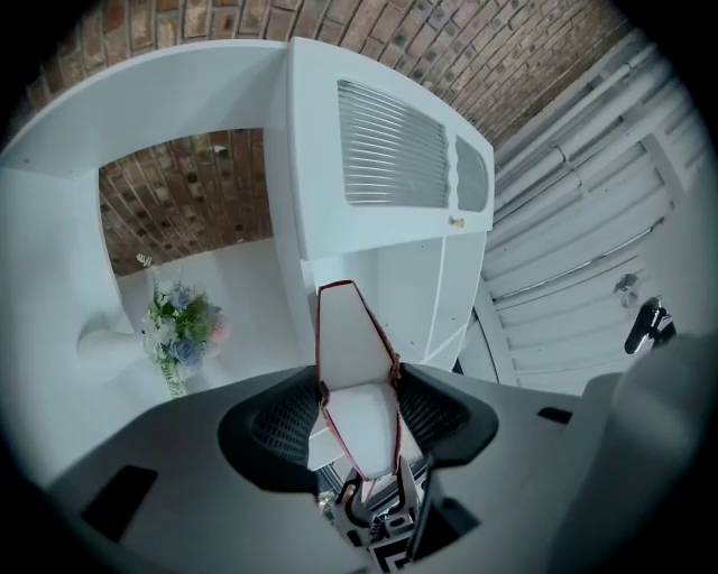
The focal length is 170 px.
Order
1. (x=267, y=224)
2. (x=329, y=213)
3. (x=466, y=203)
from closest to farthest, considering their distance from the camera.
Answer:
(x=329, y=213)
(x=466, y=203)
(x=267, y=224)

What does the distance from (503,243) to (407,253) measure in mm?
1430

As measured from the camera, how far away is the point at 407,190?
0.257 meters

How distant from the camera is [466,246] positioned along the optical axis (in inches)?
23.52

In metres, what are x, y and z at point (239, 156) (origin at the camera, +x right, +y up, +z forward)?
(-0.396, 0.420, 0.402)

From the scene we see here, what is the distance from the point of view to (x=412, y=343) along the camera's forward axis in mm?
549

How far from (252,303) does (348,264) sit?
1.809 feet

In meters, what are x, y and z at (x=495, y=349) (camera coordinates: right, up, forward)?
(1.293, -0.623, 1.328)

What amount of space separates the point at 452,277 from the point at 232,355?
3.183ft

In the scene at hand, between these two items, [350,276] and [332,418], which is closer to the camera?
[332,418]

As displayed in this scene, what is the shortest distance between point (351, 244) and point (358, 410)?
0.184m

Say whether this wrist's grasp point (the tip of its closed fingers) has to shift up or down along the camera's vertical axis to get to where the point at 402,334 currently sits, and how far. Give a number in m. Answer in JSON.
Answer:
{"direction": "down", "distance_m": 0.124}

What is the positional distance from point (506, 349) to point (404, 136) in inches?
81.15

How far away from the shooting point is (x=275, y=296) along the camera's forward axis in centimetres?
80.1

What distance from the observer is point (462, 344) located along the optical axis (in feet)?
4.157

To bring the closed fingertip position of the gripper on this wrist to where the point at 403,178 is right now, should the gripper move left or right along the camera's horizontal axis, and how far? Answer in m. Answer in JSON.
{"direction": "right", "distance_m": 0.061}

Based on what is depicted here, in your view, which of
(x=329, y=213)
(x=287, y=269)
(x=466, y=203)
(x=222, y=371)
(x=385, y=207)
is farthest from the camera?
(x=222, y=371)

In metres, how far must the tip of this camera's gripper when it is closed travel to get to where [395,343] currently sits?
0.528

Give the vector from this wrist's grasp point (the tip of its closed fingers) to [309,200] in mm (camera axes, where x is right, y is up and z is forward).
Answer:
(-66, 148, 64)

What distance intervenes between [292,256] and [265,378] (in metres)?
0.203

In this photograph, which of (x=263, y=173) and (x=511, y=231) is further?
(x=511, y=231)

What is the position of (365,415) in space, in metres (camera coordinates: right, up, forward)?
(0.002, -0.078, 0.087)

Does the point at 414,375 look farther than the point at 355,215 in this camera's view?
No

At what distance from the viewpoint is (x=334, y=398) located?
0.269 feet

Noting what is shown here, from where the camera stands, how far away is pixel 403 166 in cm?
24.2

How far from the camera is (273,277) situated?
825 mm

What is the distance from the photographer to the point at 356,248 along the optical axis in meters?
0.225
